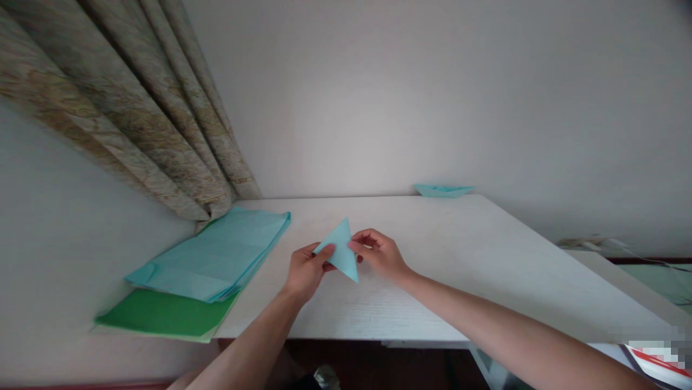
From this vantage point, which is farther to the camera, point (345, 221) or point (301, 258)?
point (345, 221)

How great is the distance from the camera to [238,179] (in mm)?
541

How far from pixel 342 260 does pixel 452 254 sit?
252mm

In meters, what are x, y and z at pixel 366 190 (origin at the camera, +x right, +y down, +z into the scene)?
(0.099, 0.002, 0.646)

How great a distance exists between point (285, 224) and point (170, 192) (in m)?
0.264

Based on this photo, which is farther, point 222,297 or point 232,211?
point 232,211

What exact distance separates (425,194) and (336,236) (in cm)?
43.2

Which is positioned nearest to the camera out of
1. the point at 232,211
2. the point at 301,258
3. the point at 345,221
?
the point at 301,258

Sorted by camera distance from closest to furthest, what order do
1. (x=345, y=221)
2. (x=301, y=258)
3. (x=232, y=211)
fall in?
(x=301, y=258) → (x=345, y=221) → (x=232, y=211)

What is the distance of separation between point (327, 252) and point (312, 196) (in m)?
0.433

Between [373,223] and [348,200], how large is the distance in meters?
0.164

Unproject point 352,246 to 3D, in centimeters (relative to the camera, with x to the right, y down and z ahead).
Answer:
(2.0, 13.6, 30.6)

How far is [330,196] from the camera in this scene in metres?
0.694

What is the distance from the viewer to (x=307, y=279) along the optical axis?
25.9 cm

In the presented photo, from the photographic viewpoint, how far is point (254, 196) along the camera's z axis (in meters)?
0.603

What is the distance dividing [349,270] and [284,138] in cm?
64.0

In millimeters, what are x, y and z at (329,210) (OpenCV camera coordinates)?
(-37, 90, 553)

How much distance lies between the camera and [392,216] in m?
0.496

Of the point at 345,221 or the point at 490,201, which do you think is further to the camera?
the point at 490,201

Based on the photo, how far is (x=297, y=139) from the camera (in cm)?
65.9

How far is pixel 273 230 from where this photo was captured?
0.454 m

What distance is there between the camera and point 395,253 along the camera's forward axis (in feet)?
0.941

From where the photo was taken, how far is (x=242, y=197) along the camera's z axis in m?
0.607
